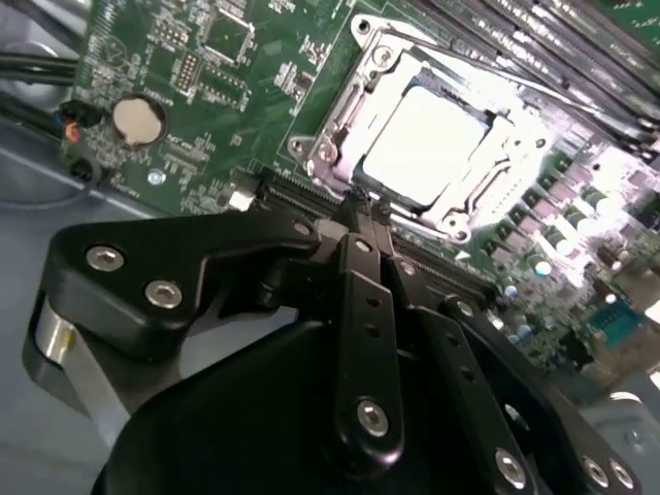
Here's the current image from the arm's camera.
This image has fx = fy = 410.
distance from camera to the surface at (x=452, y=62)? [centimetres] About 16.4 centimetres.
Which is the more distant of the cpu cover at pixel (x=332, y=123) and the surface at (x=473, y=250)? The surface at (x=473, y=250).
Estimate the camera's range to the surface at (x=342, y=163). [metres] About 0.182 metres.
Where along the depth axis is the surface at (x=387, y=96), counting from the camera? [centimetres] About 16.7 centimetres.
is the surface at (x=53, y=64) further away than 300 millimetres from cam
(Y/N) N.
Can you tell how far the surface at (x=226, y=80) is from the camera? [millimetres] About 172 millimetres.
